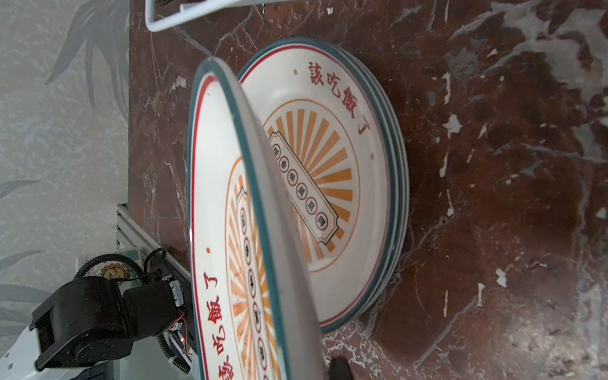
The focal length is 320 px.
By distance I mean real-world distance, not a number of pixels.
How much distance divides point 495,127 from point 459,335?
0.114m

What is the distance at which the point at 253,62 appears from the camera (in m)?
0.255

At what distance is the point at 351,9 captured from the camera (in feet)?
0.744

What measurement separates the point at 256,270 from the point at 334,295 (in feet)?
0.269

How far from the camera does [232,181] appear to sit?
17.5cm

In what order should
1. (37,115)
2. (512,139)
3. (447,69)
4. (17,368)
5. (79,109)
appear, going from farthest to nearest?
(79,109) > (37,115) > (17,368) > (447,69) > (512,139)

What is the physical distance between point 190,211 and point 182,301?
259mm

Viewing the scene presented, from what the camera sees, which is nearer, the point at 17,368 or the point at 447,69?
the point at 447,69

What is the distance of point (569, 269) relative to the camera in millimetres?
146

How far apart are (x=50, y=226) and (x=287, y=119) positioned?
1.948ft

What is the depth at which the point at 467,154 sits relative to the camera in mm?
176

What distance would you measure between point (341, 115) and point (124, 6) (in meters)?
0.608

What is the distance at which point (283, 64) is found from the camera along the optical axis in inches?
9.48

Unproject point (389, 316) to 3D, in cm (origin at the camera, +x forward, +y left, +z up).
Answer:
(21.9, -5.9, -8.2)

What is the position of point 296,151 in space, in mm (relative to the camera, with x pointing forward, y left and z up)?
(254, 5, 28)

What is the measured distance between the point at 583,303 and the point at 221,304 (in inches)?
7.72

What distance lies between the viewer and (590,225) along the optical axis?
13.9 centimetres

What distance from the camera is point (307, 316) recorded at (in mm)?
65

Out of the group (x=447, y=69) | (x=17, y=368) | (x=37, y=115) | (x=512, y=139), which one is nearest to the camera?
(x=512, y=139)

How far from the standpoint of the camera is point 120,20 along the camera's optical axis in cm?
61.4

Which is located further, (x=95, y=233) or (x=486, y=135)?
(x=95, y=233)

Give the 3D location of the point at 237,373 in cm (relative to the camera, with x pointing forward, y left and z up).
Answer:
(19.0, 3.9, -10.1)

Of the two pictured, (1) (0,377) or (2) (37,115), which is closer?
(1) (0,377)
